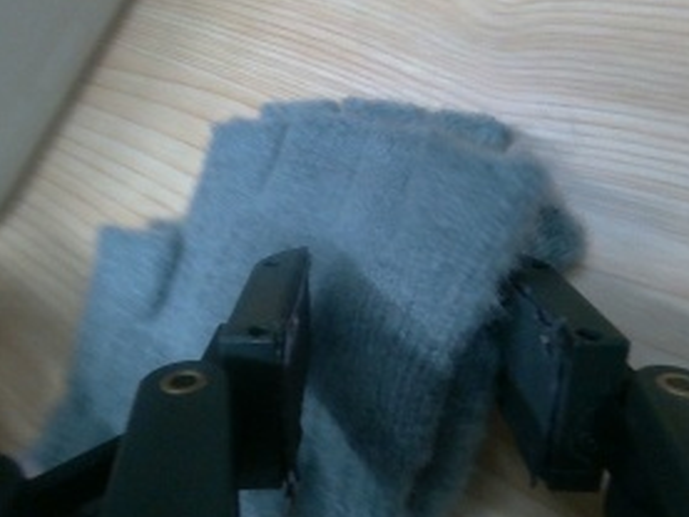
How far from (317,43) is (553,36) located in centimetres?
6.5

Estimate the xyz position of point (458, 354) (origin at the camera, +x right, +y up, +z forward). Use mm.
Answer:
(18, -15, 85)

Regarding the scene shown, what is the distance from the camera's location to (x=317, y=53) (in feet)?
0.51

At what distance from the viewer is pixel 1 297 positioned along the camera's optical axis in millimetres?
179

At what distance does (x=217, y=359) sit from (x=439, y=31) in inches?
4.17

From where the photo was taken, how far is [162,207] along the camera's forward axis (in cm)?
16.1

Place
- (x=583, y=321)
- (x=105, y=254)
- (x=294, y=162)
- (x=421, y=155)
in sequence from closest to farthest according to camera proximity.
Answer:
(x=583, y=321) < (x=421, y=155) < (x=294, y=162) < (x=105, y=254)

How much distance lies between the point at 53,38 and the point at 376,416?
17.0 centimetres

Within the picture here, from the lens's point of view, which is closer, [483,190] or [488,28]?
[483,190]

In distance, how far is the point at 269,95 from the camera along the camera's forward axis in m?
0.16

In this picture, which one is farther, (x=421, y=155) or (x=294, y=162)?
(x=294, y=162)

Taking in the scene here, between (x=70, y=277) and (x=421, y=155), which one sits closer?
(x=421, y=155)

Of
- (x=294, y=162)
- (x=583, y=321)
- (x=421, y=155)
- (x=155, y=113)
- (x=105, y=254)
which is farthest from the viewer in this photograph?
(x=155, y=113)

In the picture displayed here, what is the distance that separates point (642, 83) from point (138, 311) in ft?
0.42

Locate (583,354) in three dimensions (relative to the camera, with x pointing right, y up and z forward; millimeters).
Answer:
(30, -12, 68)

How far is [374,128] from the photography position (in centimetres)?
10.9

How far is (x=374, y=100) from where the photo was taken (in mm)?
141

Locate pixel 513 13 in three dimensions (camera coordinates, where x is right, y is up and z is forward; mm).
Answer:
(41, 60, 132)

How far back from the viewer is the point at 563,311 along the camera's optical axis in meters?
0.07

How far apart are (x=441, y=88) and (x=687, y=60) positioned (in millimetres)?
52

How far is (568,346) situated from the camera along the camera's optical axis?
6.9cm

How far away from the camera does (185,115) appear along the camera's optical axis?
0.555 feet

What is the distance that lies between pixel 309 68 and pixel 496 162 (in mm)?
82
